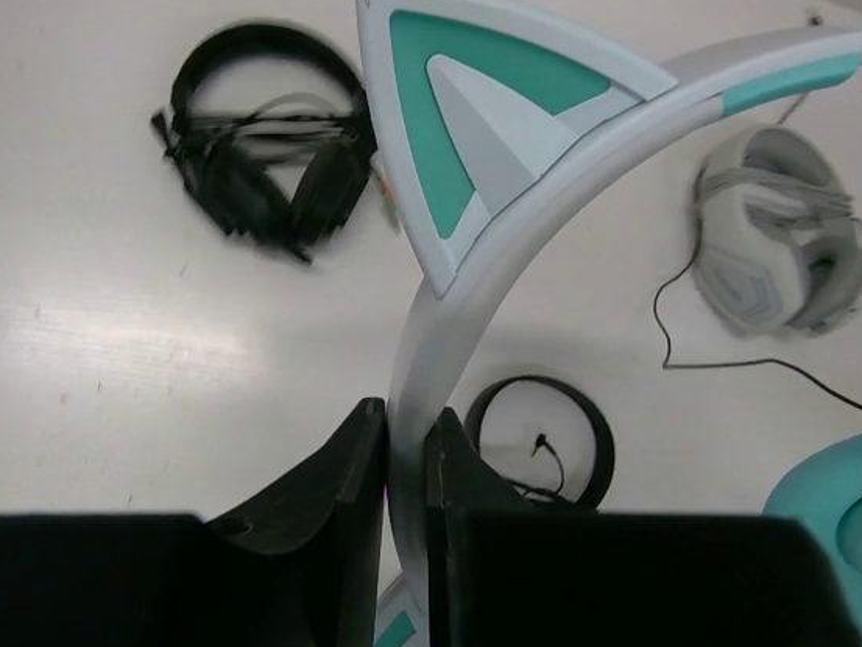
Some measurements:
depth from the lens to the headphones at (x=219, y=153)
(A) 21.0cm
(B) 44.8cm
(B)
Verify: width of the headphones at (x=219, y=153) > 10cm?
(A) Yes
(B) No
(A)
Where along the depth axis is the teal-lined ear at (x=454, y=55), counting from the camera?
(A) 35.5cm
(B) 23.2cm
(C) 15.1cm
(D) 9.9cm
(D)
